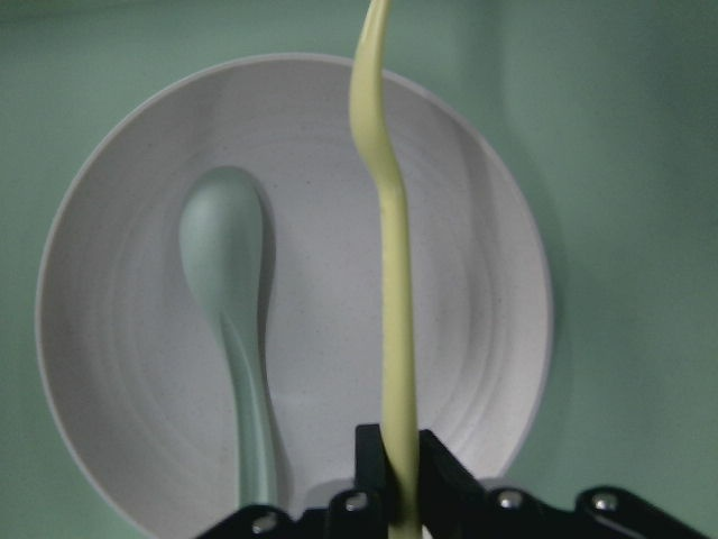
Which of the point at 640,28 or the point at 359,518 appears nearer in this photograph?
the point at 359,518

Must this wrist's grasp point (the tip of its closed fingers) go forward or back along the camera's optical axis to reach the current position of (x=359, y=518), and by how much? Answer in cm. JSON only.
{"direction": "back", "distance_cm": 5.7}

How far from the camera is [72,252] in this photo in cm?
20.5

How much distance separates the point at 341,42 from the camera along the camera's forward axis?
213mm

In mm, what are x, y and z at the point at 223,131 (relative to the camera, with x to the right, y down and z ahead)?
(-54, -55, 206)

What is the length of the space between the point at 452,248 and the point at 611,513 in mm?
118

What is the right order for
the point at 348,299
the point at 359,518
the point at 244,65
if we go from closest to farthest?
the point at 359,518 → the point at 244,65 → the point at 348,299

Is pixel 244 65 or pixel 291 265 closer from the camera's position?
pixel 244 65

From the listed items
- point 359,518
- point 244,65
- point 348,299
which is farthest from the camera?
point 348,299

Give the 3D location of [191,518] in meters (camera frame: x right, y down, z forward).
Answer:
(-0.068, 0.099, 0.208)

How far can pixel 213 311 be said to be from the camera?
215 millimetres

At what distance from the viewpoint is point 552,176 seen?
20.7 cm

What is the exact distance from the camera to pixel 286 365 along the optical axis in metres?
0.21

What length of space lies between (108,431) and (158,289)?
6.1 cm

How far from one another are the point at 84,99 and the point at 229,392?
14.1 cm

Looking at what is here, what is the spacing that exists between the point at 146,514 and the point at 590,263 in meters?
0.20

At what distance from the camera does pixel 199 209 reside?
0.21m

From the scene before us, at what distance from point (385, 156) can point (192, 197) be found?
98 mm

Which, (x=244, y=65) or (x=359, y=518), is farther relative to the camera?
(x=244, y=65)

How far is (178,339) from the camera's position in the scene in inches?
8.62

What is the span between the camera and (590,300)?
20.7 cm

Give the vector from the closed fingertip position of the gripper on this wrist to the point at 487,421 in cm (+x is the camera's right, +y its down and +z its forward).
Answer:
(3.6, -0.1, 3.8)

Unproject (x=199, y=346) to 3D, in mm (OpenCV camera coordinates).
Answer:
(-68, 31, 219)

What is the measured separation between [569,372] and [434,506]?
0.350ft

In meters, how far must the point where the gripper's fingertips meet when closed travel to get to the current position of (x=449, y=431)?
0.05

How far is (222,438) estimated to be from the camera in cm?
21.8

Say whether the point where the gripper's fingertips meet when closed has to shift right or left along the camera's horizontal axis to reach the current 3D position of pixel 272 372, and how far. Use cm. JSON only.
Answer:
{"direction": "left", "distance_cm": 4.9}
